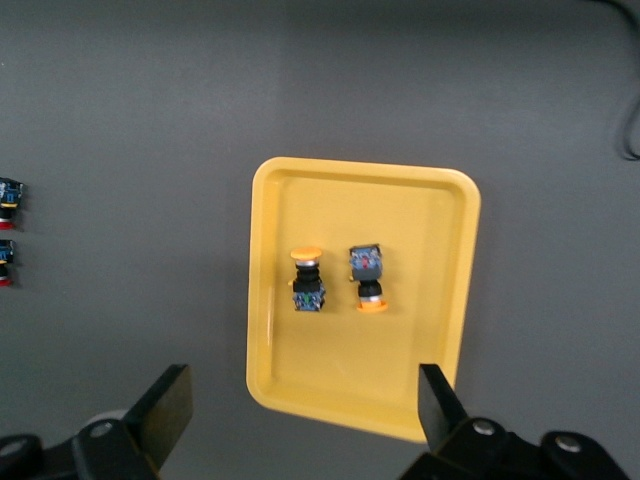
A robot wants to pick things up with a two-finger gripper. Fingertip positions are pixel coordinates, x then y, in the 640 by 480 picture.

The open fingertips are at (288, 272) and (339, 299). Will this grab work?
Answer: Yes

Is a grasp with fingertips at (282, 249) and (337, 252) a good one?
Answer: Yes

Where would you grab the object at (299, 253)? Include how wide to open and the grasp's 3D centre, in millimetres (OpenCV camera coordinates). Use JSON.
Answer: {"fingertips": [[291, 277], [331, 277]], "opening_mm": 54, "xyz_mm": [-15, 47, 500]}

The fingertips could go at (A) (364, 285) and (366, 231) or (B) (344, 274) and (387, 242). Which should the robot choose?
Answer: B

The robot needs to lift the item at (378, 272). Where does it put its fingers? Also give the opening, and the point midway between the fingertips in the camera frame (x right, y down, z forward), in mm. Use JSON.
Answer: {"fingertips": [[345, 277], [392, 274]], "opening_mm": 58, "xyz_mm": [57, 43, 481]}

